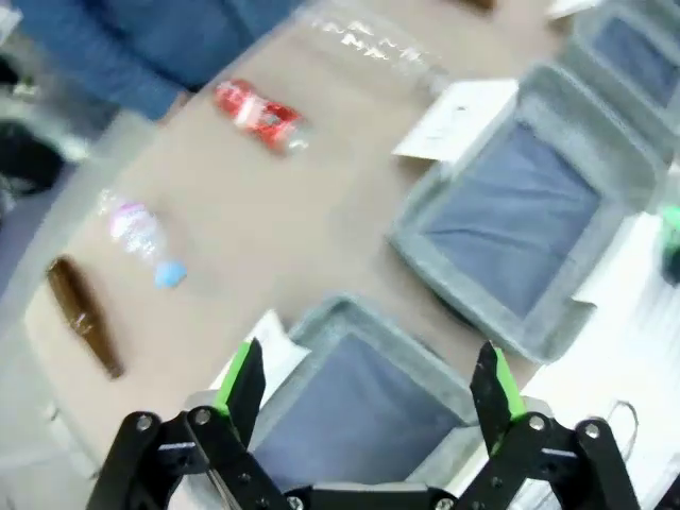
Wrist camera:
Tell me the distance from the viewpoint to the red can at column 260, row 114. About 448 millimetres.
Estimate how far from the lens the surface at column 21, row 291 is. About 1588 millimetres.
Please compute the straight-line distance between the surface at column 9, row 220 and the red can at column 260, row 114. About 2219 millimetres.
